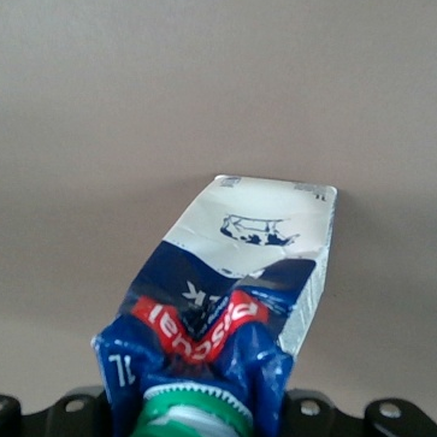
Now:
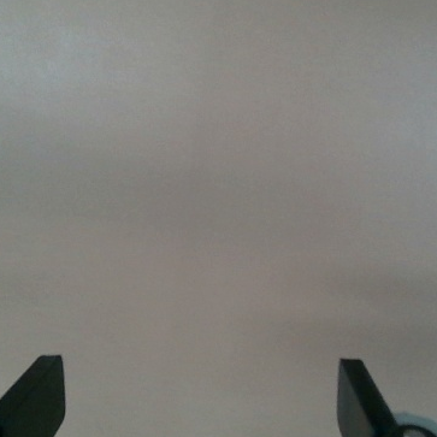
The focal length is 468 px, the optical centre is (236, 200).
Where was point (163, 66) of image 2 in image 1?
[224, 30]
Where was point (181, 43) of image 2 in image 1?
out of view
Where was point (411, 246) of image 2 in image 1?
out of view
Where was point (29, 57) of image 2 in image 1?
out of view
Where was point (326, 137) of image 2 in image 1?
out of view
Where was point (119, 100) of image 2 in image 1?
[138, 91]
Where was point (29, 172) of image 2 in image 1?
out of view
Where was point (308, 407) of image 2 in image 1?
out of view
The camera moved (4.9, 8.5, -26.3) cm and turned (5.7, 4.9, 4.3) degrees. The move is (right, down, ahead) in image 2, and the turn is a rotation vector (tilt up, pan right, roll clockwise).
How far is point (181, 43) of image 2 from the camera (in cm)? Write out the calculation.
Match in image 1: out of view, so can't triangulate
Depth ≈ 54.8 cm
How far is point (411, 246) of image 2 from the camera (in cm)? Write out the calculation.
Match in image 1: out of view, so can't triangulate
Depth ≈ 58.3 cm
